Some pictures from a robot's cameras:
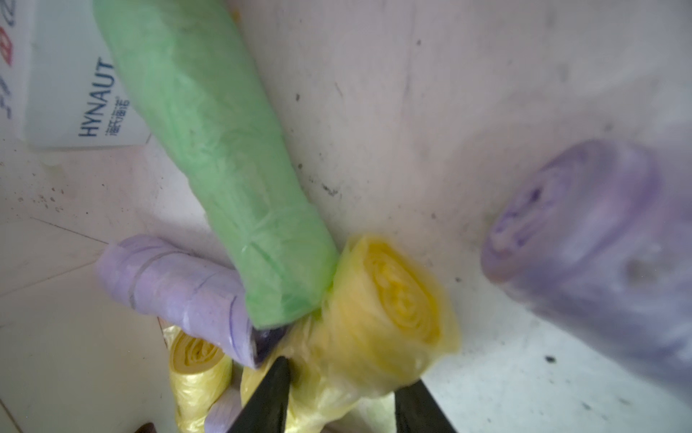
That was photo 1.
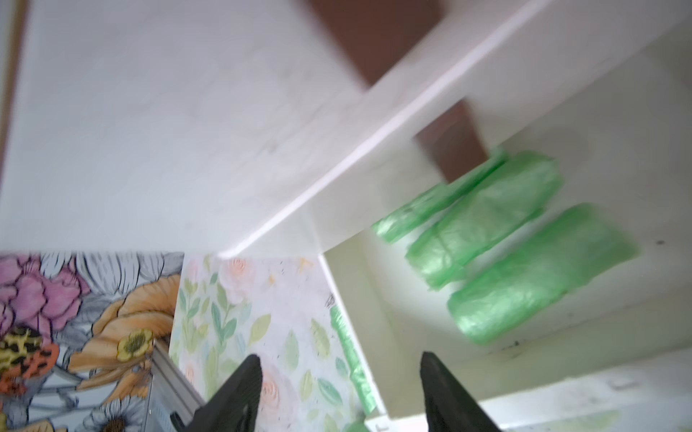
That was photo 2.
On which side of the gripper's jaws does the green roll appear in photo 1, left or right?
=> left
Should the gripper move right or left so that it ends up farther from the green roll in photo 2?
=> left
